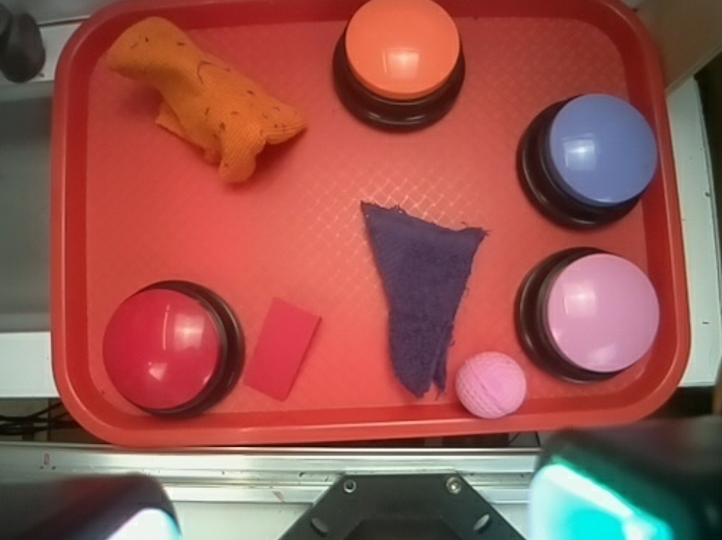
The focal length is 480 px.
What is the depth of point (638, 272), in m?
0.28
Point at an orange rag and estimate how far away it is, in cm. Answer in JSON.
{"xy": [207, 96], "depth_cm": 26.3}
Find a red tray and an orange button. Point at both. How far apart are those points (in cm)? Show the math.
Red tray: pixel (310, 241), depth ≈ 31.1 cm
Orange button: pixel (401, 52), depth ≈ 28.8 cm
Difference across the image ≈ 12.7 cm
Depth difference = 31.1 - 28.8 = 2.3 cm
Straight-line distance = sqrt(difference across the image^2 + depth difference^2) = sqrt(12.7^2 + 2.3^2) = 12.9 cm
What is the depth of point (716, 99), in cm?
32.0
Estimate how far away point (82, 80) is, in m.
0.31
